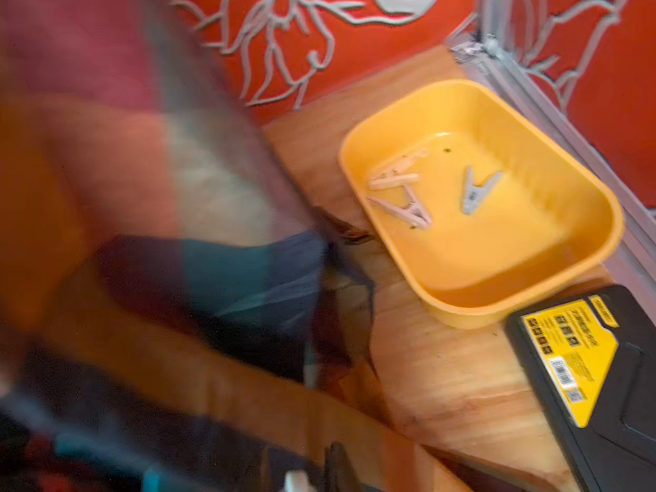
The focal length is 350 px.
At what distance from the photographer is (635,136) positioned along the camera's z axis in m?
0.379

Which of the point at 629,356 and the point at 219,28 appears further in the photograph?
the point at 219,28

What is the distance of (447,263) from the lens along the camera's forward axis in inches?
14.14

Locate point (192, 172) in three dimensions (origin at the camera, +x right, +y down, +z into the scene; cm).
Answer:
(-4.6, -2.3, 11.7)

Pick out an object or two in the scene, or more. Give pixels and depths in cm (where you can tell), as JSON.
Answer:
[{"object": "yellow label", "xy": [576, 353], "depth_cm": 27.5}, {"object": "yellow plastic tray", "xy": [489, 305]}]

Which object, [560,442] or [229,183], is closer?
[229,183]

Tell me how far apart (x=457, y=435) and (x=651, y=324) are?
158 mm

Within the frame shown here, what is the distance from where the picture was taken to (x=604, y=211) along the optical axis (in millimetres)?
286

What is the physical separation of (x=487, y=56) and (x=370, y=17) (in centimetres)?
17.4

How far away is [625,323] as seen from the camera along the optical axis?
0.278 metres

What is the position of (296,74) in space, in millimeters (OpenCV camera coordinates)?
(-53, -250, 563)

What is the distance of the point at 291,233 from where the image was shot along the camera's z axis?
142 mm

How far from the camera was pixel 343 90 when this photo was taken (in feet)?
1.861

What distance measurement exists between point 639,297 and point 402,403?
8.95 inches

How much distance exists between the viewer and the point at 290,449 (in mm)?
156

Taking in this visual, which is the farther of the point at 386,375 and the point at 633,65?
the point at 633,65

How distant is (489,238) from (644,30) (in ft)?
0.692

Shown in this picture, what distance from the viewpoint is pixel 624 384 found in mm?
259
